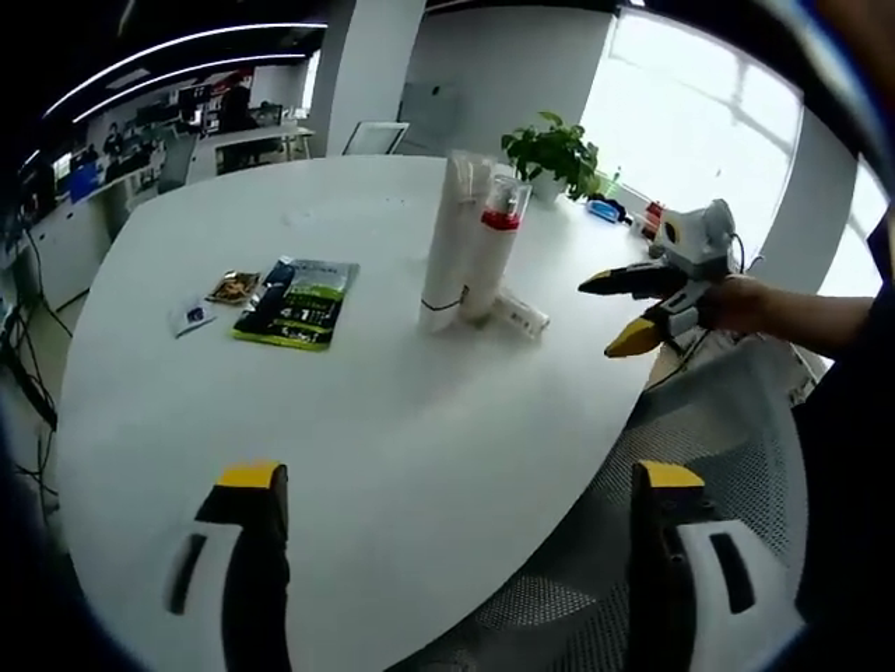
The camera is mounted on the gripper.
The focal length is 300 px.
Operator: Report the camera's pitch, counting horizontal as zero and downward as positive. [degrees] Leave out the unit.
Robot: 42
